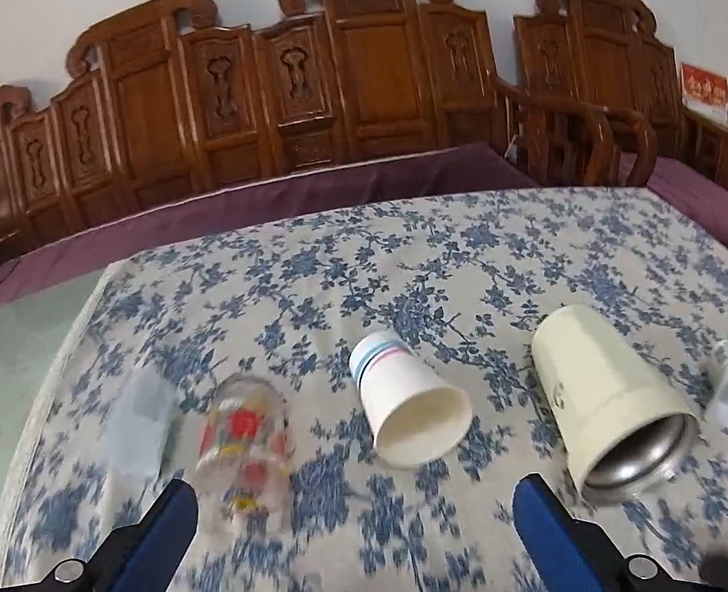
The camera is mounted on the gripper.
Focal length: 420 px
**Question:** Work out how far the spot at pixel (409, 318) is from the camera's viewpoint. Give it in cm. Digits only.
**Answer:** 41.5

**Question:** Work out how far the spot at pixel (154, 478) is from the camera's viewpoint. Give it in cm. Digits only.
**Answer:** 28.2

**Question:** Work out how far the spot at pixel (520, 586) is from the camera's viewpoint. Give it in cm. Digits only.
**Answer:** 19.5

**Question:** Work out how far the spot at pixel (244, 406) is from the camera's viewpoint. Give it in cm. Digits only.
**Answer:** 26.8

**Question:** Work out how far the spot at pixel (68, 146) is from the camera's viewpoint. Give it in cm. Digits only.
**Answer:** 108.9

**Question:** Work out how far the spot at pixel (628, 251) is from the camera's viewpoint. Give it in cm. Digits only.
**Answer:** 49.1

